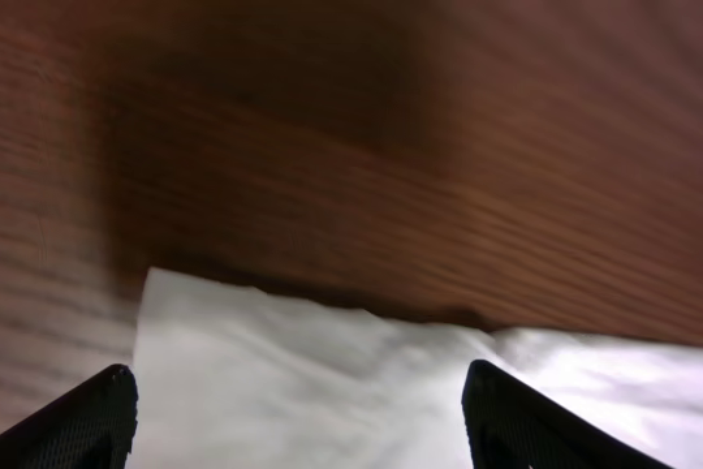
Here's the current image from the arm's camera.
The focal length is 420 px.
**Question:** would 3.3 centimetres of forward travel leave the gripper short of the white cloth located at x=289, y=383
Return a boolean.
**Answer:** True

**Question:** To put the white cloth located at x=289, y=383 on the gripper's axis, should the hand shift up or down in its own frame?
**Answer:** Down

